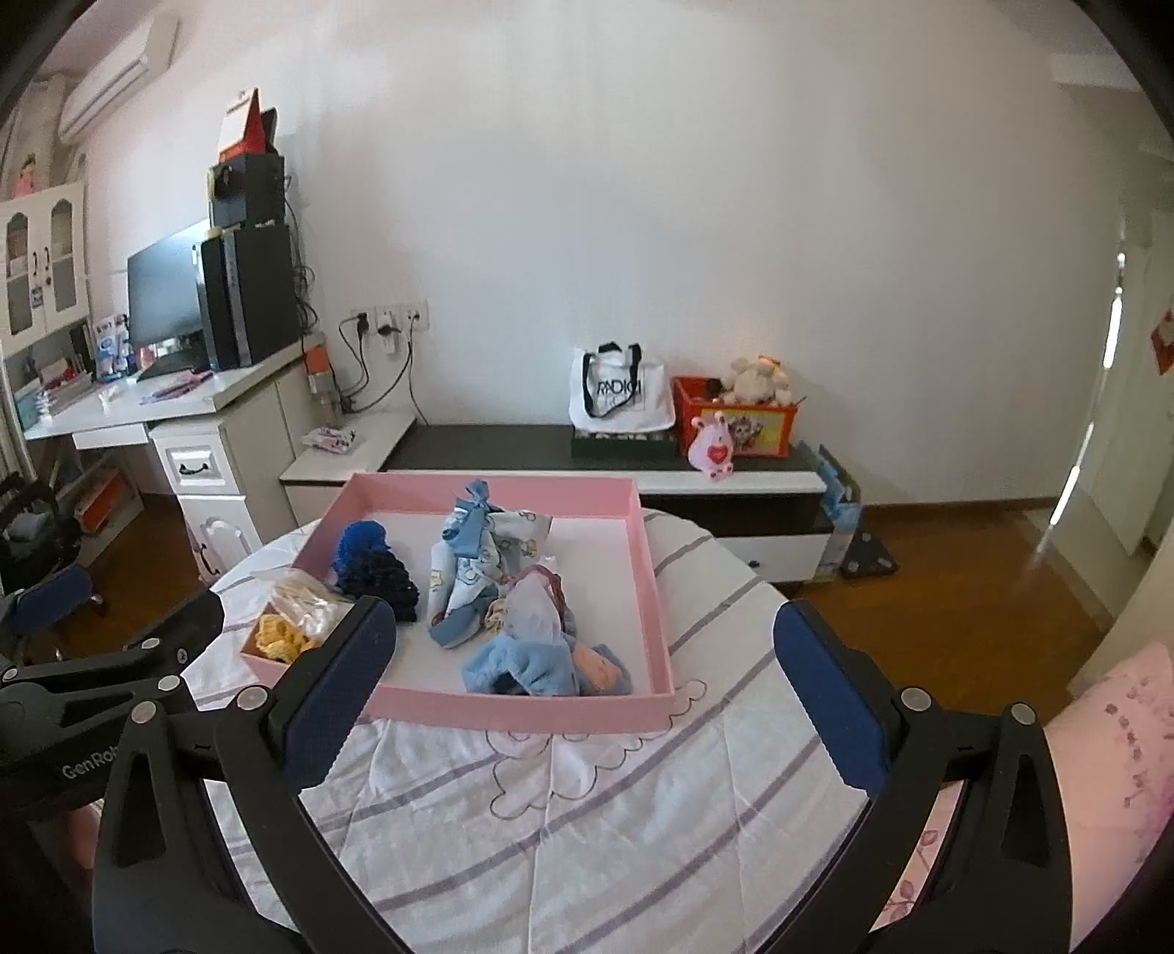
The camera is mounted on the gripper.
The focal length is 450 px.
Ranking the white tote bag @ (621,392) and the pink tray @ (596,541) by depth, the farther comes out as the white tote bag.
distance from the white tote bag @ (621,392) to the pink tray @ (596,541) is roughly 88.8cm
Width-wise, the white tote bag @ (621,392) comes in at 29.0cm.
